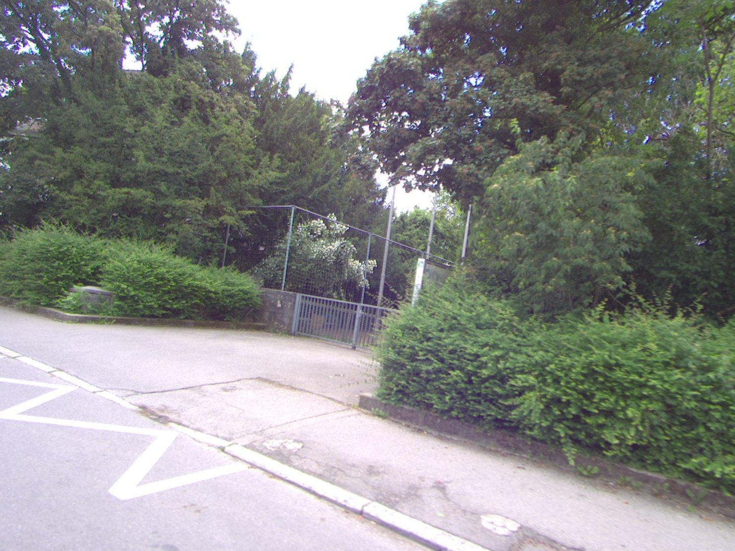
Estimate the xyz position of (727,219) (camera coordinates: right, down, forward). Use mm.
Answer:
(4759, -713, 6292)

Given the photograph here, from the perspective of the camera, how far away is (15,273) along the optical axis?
36.7 ft

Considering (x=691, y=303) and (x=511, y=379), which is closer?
(x=511, y=379)

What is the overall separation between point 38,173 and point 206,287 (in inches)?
210

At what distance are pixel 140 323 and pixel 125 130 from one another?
4637 mm

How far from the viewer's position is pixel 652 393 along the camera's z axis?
4226mm

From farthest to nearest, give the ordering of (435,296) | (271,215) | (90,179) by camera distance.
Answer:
(271,215) → (90,179) → (435,296)

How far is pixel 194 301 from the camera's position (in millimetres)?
12037

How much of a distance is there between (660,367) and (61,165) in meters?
13.4

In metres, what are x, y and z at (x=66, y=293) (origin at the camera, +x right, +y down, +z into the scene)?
(-6.20, 0.38, 10.52)

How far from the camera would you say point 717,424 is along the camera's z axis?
396 centimetres

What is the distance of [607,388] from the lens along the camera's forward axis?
4.47 meters

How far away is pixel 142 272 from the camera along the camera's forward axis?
11.1 m

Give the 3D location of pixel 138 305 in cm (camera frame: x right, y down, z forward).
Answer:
(-503, 65, 1113)

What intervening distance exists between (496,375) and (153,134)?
1190cm

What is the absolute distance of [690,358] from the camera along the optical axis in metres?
4.25

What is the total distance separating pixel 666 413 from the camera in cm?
420

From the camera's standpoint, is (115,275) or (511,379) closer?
(511,379)

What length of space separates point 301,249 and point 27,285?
7005 millimetres

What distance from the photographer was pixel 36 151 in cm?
1290

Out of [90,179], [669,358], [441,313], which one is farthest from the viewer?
[90,179]

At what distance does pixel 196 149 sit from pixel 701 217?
11.9 meters
